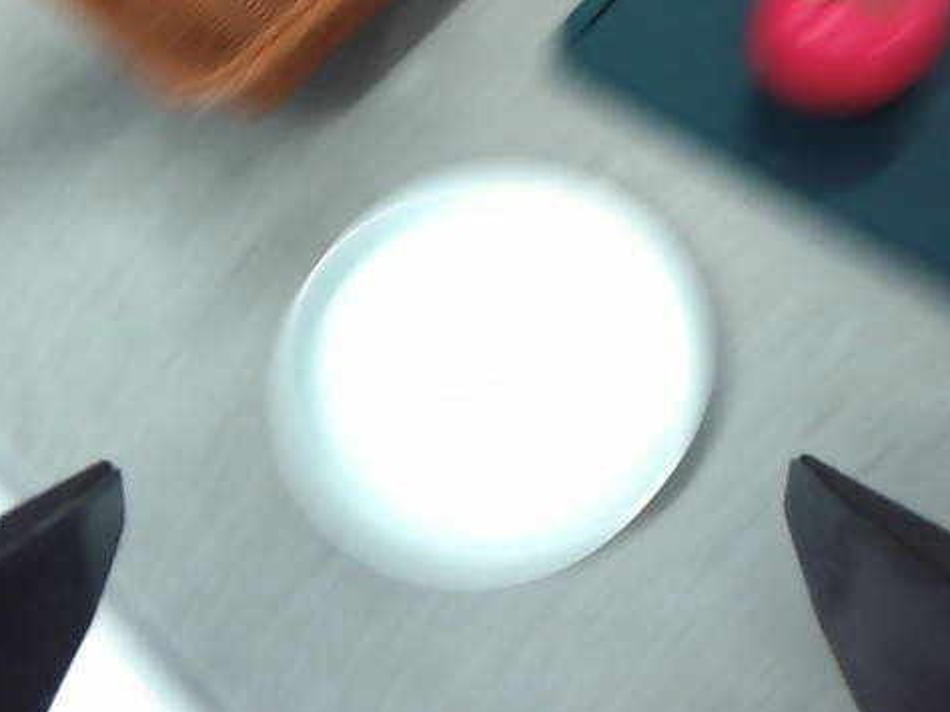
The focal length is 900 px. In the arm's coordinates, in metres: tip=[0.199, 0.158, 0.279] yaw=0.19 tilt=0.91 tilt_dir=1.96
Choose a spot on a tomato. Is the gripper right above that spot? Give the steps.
Tomato: at (854, 17)
Spot straight below the gripper: (617, 677)
Offset right in the picture ≈ 0.121 m
Offset up in the picture ≈ 0.241 m
Picture right, in the arm's axes = (cos(yaw), sin(yaw)) = (cos(0.19), sin(0.19)) = (0.982, 0.189)
Picture up, in the arm's axes = (-sin(yaw), cos(yaw)) = (-0.189, 0.982)
Move = offset right * picture right + offset up * picture up = 0.121 * (0.982, 0.189) + 0.241 * (-0.189, 0.982) = (0.073, 0.260) m
New position = tip + move = (0.199, 0.158) + (0.073, 0.260) = (0.272, 0.418) m
Distance to move = sqrt(0.073^2 + 0.260^2) = 0.270 m
Lined up (within 0.02 m)? 0.270 >= 0.02, so no
